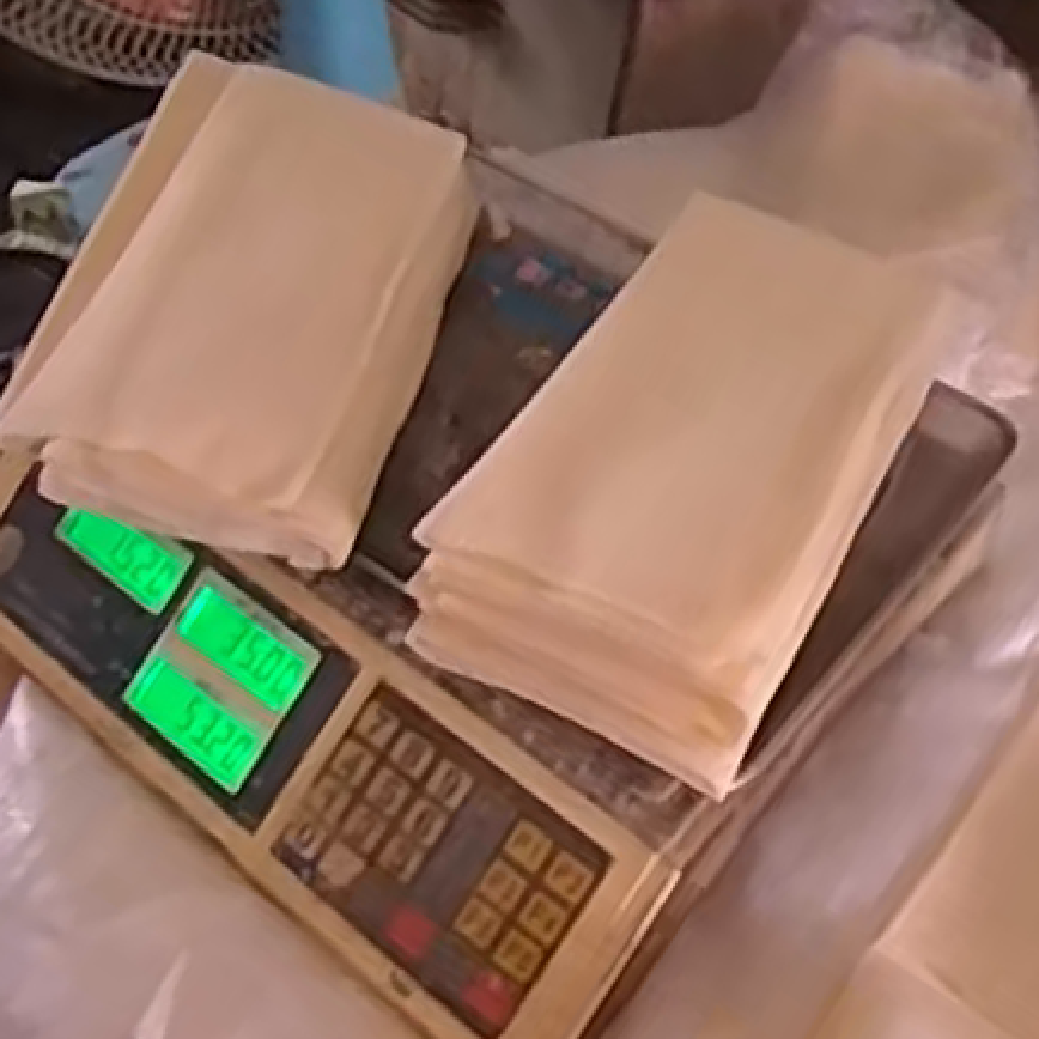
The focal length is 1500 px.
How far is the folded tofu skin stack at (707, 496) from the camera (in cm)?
54.5
